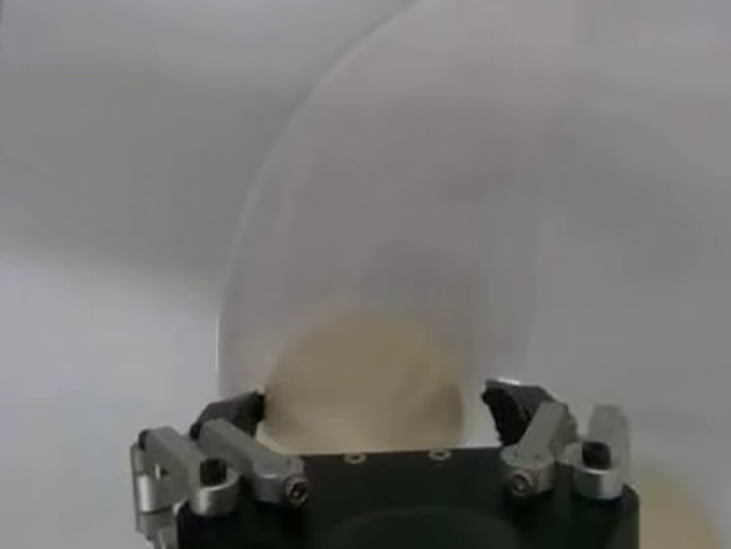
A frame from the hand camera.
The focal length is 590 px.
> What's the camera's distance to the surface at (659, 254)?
25 centimetres
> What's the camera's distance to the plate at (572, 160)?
25 centimetres
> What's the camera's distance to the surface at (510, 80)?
24 centimetres
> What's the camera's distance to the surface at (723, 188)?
25 centimetres
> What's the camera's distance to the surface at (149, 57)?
25 centimetres
